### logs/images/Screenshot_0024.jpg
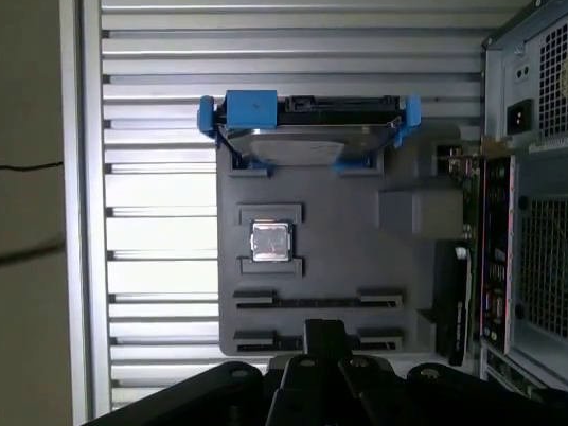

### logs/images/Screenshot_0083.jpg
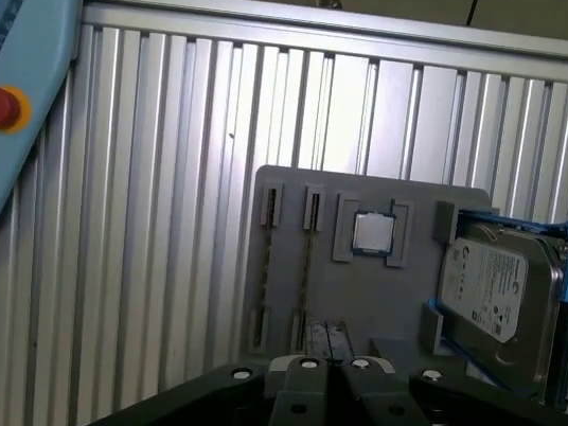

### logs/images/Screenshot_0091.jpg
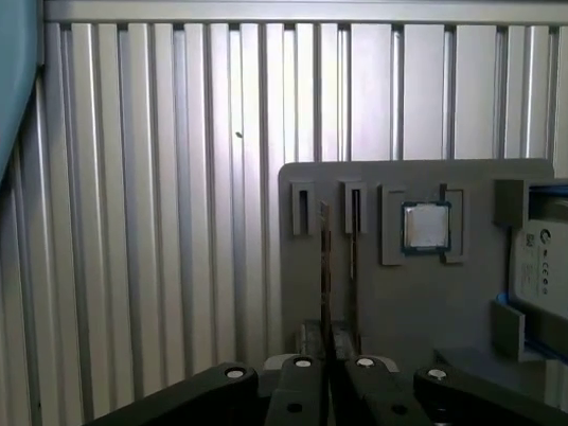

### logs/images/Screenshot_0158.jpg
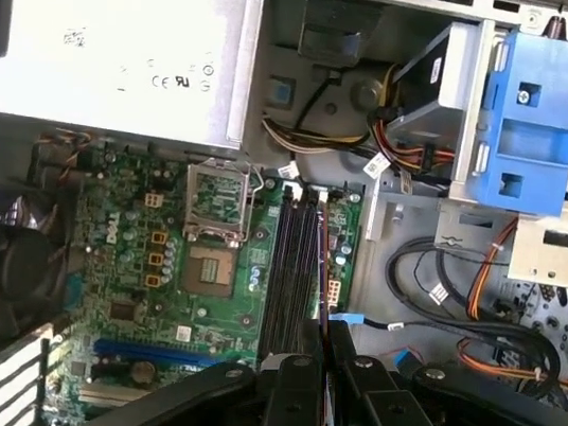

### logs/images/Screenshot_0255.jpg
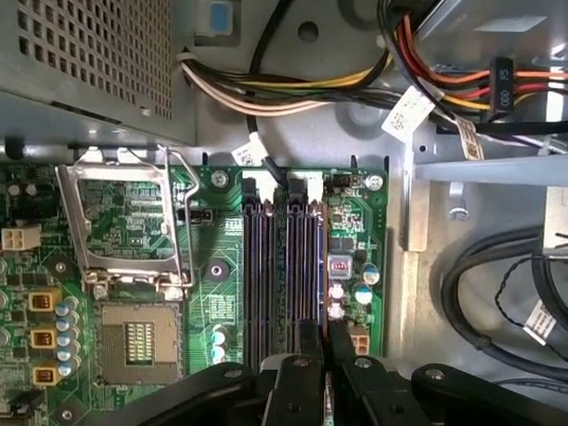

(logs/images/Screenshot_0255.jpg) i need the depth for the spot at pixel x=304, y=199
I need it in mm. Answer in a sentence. The spot at pixel x=304, y=199 sits 185 mm from the camera.
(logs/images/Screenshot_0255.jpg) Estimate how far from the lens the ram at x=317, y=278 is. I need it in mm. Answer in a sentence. The ram at x=317, y=278 sits 196 mm from the camera.
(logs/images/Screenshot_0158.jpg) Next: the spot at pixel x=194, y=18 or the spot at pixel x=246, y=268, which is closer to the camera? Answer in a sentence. Between the spot at pixel x=246, y=268 and the spot at pixel x=194, y=18, the nearer to the camera turns out to be the spot at pixel x=194, y=18.
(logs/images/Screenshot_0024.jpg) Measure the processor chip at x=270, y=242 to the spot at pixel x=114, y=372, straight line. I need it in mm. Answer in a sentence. The segment joining the processor chip at x=270, y=242 and the spot at pixel x=114, y=372 has a length of 191 mm.
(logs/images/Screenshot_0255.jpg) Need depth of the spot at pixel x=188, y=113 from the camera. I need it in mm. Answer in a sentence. The camera is separated from the spot at pixel x=188, y=113 by 191 mm.
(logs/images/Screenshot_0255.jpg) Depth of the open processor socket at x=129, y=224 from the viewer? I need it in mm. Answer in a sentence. Along the camera's viewing axis, the open processor socket at x=129, y=224 is 199 mm out.
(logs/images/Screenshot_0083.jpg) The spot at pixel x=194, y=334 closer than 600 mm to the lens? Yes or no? Yes
